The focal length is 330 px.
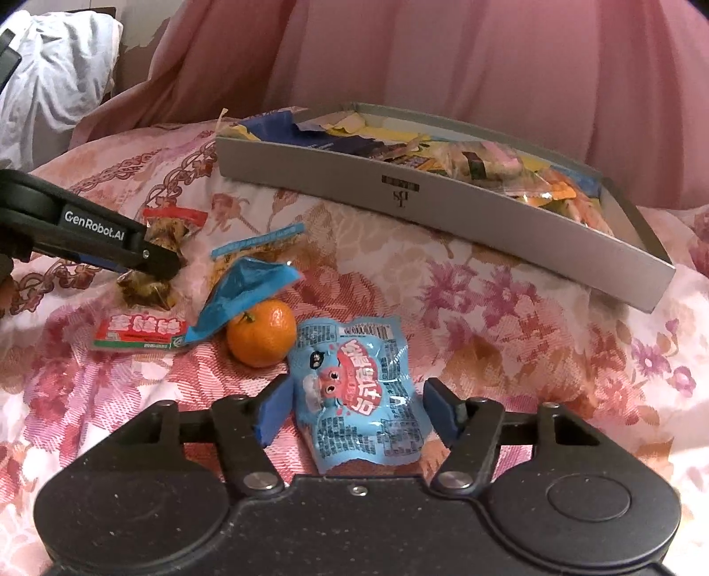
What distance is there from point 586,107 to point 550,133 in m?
0.084

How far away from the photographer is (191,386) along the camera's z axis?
142 millimetres

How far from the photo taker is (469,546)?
0.040 meters

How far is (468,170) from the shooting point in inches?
7.06

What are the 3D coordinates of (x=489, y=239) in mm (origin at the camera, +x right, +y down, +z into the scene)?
(77, -39, 181)

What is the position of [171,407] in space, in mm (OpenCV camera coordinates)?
(-54, 29, 82)

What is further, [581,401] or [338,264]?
[338,264]

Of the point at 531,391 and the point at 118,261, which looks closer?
the point at 118,261

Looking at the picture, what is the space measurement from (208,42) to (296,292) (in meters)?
0.543

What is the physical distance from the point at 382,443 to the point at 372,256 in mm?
111

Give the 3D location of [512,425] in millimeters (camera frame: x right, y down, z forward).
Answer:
(46, 35, 86)

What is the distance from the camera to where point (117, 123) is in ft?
1.378

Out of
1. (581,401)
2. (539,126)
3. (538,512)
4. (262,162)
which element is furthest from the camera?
(539,126)

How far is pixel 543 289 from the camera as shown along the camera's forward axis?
0.170 meters

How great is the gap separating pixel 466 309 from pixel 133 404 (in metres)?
0.180

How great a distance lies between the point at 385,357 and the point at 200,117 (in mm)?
653

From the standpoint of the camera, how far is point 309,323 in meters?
0.176

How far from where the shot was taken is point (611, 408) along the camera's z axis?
5.45 inches

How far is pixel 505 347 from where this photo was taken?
0.166 meters

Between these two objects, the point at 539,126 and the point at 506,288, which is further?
the point at 539,126

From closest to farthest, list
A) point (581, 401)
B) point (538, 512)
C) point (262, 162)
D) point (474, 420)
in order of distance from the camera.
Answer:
point (538, 512)
point (474, 420)
point (581, 401)
point (262, 162)

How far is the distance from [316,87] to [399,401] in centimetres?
57.1

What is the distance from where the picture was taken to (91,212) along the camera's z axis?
0.098 metres
